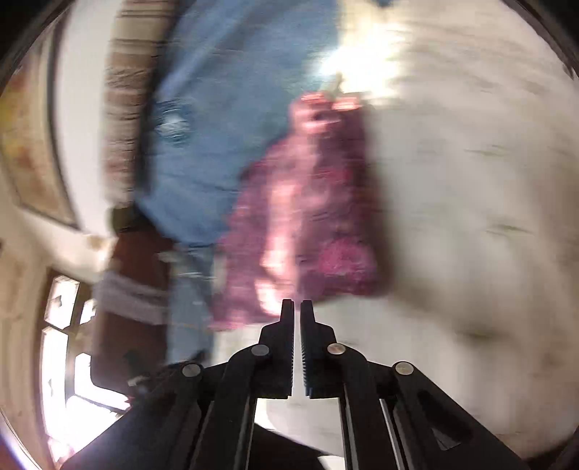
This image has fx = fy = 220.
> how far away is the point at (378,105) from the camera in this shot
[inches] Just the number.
7.4
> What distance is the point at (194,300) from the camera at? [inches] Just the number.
26.6
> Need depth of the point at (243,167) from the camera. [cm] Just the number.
49.3
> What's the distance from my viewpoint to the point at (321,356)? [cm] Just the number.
7.8
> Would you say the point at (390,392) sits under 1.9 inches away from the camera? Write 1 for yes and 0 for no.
0
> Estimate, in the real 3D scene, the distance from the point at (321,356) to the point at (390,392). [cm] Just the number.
3.1
